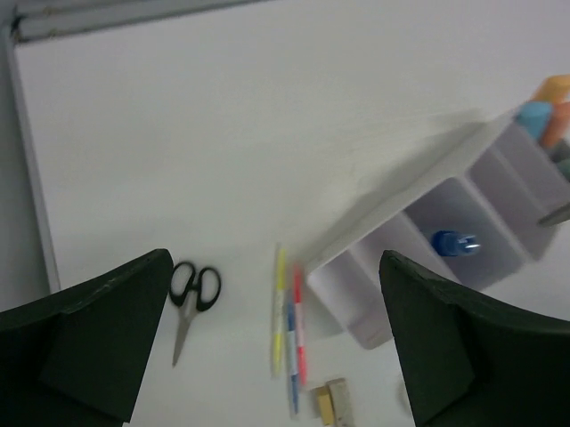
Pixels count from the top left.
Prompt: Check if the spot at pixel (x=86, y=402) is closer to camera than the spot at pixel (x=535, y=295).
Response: yes

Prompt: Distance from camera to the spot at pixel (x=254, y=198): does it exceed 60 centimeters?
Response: no

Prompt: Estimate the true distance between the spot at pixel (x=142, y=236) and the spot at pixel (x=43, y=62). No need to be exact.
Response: 23 centimeters

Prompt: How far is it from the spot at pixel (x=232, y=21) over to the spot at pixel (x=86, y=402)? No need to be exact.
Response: 42 centimeters

